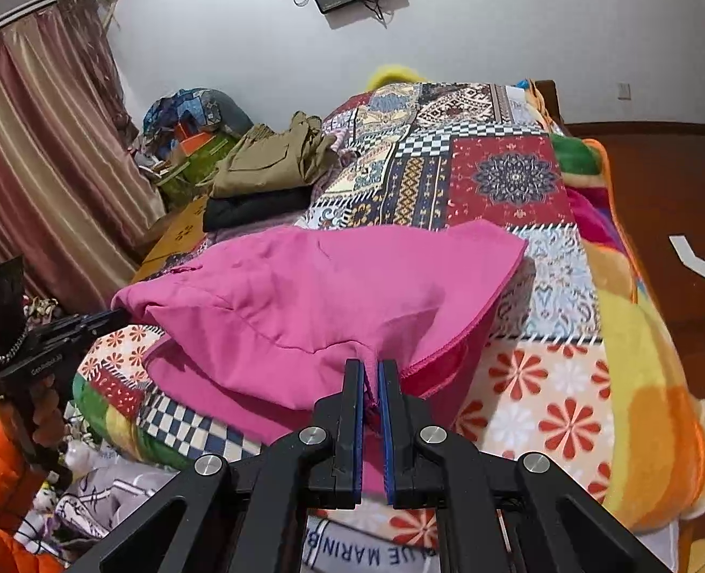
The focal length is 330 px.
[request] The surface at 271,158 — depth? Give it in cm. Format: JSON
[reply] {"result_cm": 56.4}
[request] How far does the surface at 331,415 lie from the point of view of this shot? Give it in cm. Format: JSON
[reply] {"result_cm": 9.0}
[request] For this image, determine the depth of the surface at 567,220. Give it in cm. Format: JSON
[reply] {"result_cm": 31.6}
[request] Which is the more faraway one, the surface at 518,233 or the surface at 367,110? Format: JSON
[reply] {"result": "surface at 367,110"}
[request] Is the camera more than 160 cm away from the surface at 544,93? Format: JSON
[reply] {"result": false}
